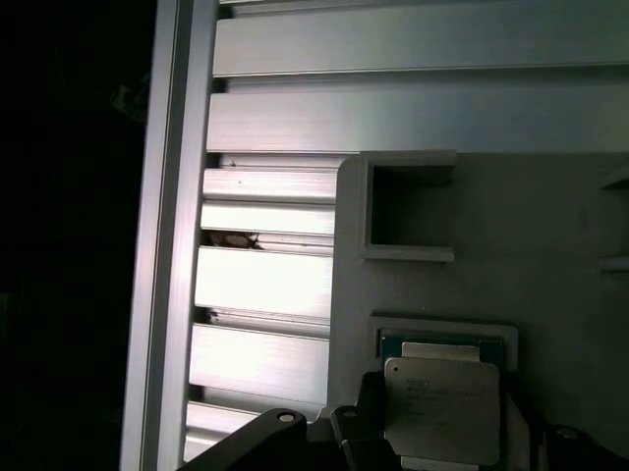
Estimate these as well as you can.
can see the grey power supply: no
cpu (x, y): (439,392)
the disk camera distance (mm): not in the image
